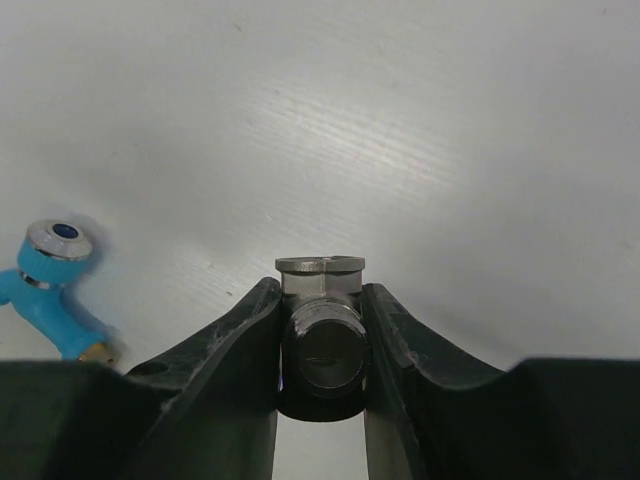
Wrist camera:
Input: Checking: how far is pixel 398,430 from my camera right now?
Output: 6.7 cm
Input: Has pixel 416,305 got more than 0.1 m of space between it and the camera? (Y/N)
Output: Y
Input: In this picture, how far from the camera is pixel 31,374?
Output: 3.4 cm
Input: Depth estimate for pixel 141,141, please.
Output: 30.3 cm
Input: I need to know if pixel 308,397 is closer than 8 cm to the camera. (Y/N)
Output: N
